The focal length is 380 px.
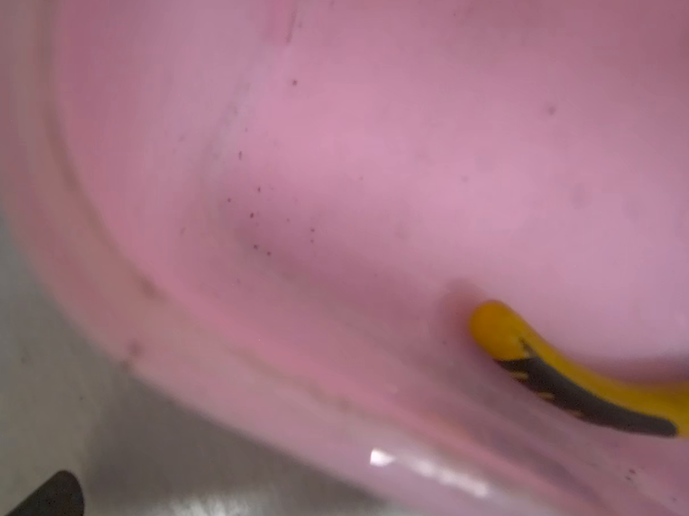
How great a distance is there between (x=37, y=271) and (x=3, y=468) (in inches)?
1.90

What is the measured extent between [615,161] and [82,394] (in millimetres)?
138

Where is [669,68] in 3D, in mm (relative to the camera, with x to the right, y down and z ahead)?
(71, -39, 104)

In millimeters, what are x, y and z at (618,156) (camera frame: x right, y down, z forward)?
(60, -21, 102)

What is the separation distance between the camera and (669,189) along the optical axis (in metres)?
0.105

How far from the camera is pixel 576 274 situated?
4.07 inches

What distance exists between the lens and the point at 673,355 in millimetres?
114

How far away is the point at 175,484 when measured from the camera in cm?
9.3

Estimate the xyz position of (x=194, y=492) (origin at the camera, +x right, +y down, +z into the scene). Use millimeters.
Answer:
(-40, 59, 94)

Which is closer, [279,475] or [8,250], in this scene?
[8,250]

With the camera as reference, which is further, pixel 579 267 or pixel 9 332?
pixel 579 267

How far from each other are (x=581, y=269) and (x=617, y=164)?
2.3 cm

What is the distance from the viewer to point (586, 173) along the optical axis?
10.0 cm

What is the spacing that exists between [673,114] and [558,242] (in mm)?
37

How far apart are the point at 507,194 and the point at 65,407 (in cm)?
11.8

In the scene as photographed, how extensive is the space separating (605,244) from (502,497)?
0.217 feet

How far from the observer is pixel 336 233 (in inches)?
3.55

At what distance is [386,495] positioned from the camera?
10.9 centimetres

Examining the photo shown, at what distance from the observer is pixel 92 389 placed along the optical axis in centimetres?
8.6

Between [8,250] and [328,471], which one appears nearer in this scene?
[8,250]

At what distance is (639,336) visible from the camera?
0.363 ft
